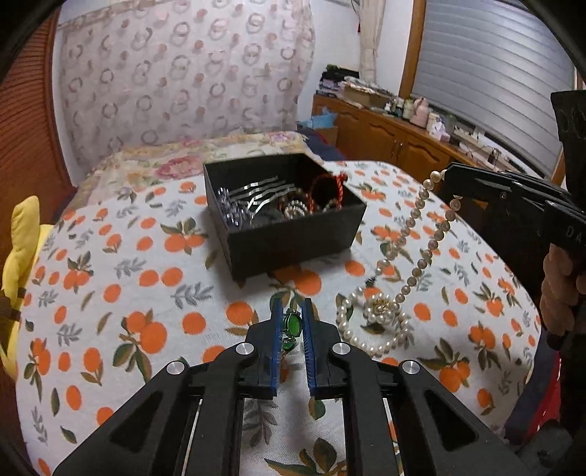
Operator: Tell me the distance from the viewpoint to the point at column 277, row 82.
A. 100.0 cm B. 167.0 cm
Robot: B.
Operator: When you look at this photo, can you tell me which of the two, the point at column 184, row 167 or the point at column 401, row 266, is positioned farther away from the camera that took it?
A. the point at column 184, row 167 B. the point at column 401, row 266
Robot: A.
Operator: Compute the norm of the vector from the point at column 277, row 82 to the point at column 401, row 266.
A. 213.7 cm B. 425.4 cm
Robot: A.
